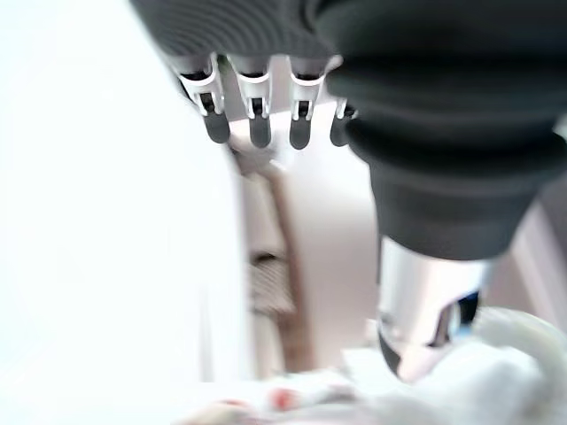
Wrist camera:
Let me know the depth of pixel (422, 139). About 6.3 cm from the camera.
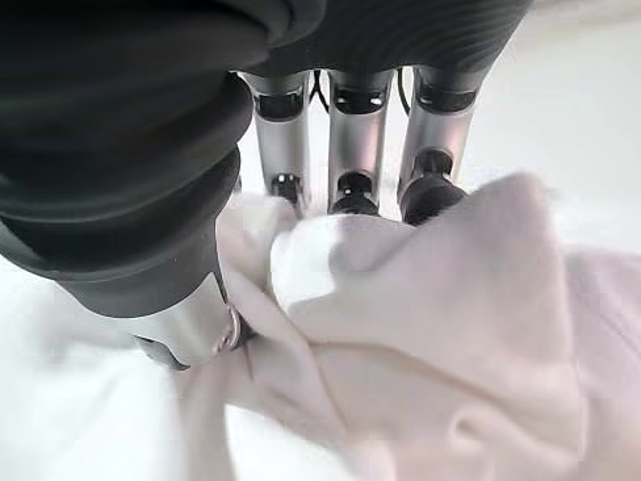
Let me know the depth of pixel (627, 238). About 18.2 cm from the camera.
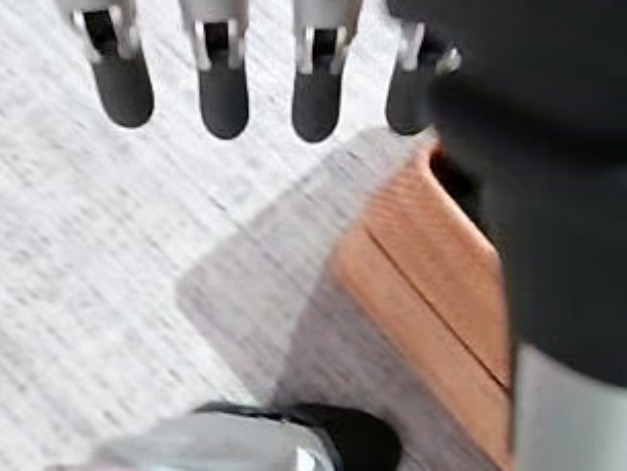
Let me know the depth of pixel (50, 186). About 67.6 cm from the camera.
